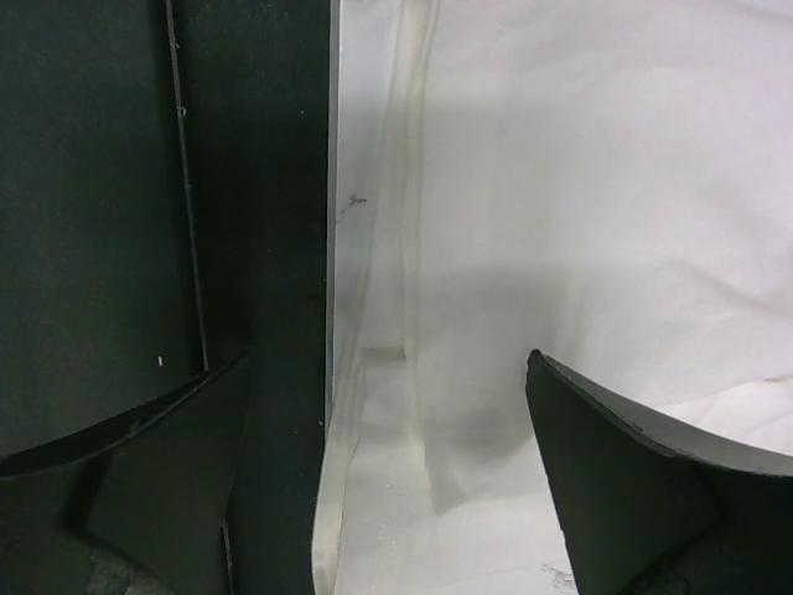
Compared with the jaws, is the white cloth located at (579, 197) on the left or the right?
Right.
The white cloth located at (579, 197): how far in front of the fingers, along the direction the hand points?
1.4 in.
